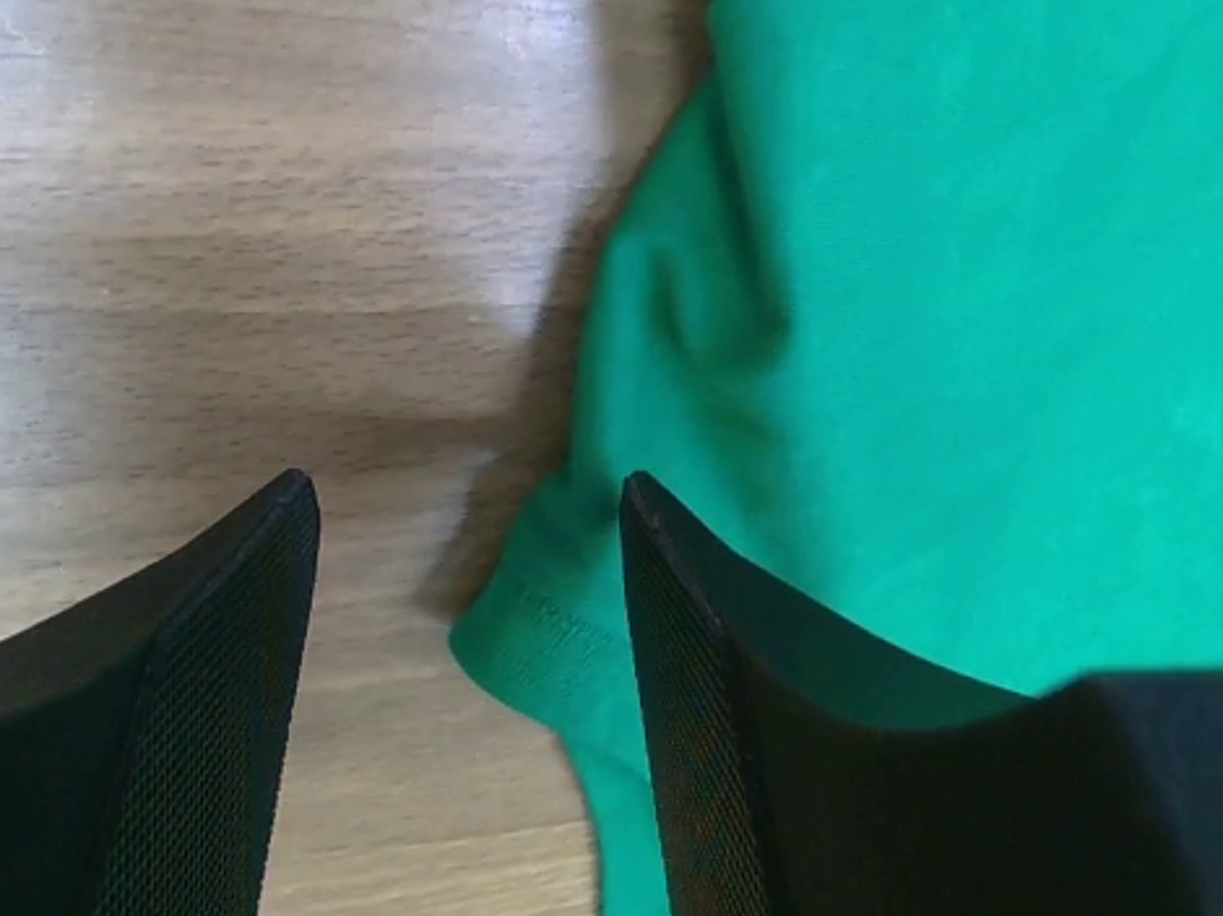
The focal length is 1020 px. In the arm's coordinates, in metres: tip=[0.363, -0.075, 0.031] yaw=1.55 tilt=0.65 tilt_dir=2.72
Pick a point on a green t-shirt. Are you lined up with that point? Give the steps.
Green t-shirt: at (958, 321)
Spot straight below the gripper: (434, 449)
Offset right in the image ~ 0.087 m
Offset up in the image ~ 0.019 m
Image right, in the arm's axes = (cos(yaw), sin(yaw)) = (cos(1.55), sin(1.55)) = (0.021, 1.000)
Image up, in the arm's axes = (-sin(yaw), cos(yaw)) = (-1.000, 0.021)
Move = offset right * image right + offset up * image up = 0.087 * (0.021, 1.000) + 0.019 * (-1.000, 0.021) = (-0.017, 0.087) m
Goal = tip + move = (0.363, -0.075) + (-0.017, 0.087) = (0.346, 0.012) m
Distance to move = sqrt((-0.017)**2 + 0.087**2) = 0.089 m
Lined up (within 0.02 m)? 0.089 >= 0.02, so no
